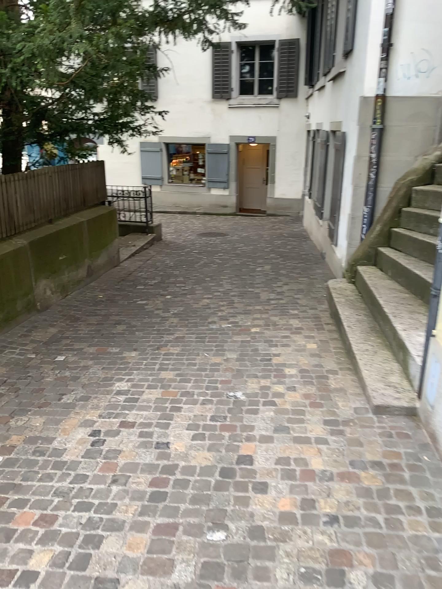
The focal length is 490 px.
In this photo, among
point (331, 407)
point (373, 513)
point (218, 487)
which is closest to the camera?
point (373, 513)

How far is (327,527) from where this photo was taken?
6.84 ft

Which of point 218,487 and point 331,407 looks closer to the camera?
point 218,487

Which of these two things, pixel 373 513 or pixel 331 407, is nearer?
pixel 373 513

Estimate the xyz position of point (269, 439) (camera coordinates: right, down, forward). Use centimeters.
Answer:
(28, 86, 277)

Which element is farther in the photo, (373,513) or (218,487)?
(218,487)

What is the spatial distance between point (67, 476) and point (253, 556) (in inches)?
42.3

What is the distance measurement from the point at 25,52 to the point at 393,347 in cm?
315

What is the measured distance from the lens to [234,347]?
415 centimetres

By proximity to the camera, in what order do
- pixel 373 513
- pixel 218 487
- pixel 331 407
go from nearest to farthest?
pixel 373 513, pixel 218 487, pixel 331 407

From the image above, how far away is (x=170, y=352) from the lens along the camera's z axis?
4.10 m

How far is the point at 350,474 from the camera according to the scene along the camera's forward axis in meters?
2.43

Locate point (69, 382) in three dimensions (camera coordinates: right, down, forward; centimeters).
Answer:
(-110, 69, 358)

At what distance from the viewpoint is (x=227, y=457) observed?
2609 mm

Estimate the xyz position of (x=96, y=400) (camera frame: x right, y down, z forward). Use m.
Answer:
(-0.83, 0.75, 3.29)

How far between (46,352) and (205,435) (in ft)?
6.35

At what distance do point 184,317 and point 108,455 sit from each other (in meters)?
2.42

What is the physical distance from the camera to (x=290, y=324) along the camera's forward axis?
4.68m

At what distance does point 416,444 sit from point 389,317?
132 cm

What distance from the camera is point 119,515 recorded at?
2211 millimetres

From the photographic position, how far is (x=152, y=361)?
3.92 m

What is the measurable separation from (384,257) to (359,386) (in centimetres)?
184

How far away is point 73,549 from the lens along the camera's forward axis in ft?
6.63
